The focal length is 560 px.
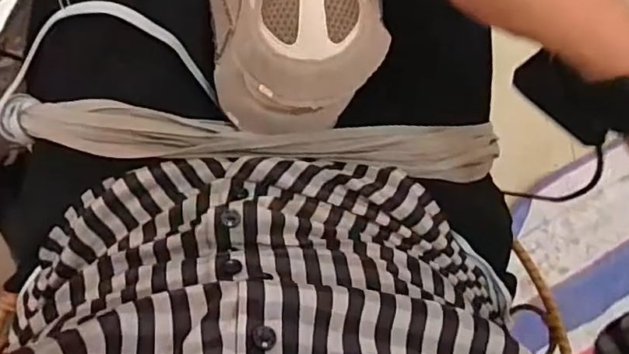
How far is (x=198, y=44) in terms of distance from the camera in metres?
0.40

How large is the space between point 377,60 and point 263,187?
0.372ft

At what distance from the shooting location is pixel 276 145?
38.7 cm

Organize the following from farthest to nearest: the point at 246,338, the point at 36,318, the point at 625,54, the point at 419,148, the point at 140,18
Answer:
1. the point at 419,148
2. the point at 140,18
3. the point at 36,318
4. the point at 625,54
5. the point at 246,338

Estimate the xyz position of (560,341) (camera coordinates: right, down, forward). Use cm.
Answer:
(21.3, 14.2, 48.1)

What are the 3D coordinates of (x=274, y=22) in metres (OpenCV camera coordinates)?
(-0.024, -0.094, 0.337)

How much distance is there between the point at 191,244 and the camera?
0.35m

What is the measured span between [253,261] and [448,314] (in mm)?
112

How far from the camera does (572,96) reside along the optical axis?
1.162 ft

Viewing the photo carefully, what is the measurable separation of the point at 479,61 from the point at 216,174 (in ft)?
0.75

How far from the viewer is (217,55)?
0.40 metres

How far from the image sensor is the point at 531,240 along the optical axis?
0.91 meters

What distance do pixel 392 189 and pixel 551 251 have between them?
0.64m

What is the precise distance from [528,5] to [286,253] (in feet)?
0.64

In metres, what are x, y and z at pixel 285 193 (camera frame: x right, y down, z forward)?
(-0.020, 0.011, 0.375)

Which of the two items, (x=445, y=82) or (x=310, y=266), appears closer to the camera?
(x=310, y=266)

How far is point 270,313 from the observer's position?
0.26m

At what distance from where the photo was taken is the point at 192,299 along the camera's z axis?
0.885ft

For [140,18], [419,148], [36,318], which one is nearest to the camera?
[36,318]

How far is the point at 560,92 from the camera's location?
1.179 feet

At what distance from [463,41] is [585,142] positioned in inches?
4.77

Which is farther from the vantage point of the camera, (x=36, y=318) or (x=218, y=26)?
(x=218, y=26)

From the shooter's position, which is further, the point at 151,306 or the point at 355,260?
the point at 355,260
